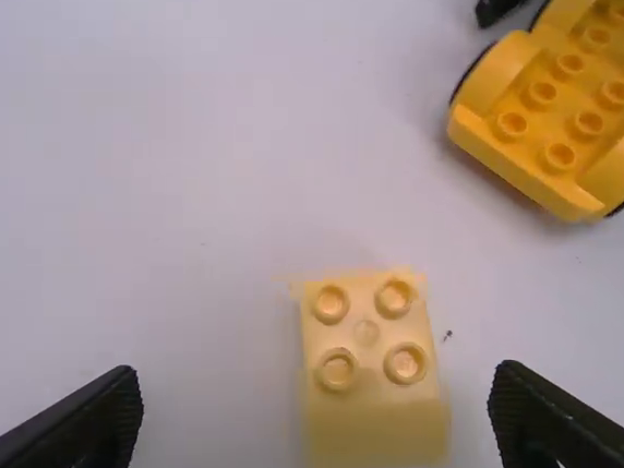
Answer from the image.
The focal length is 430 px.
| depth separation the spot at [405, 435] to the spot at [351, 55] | 6.8 cm. |
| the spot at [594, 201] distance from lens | 11.9 cm. |
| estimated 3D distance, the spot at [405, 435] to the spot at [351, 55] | 13.7 cm. |
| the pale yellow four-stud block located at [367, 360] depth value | 10.3 cm. |
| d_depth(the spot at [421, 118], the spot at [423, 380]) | 5.4 cm. |
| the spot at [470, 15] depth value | 17.5 cm. |
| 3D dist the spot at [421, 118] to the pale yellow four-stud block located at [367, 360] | 9.4 cm. |
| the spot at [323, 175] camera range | 14.7 cm. |
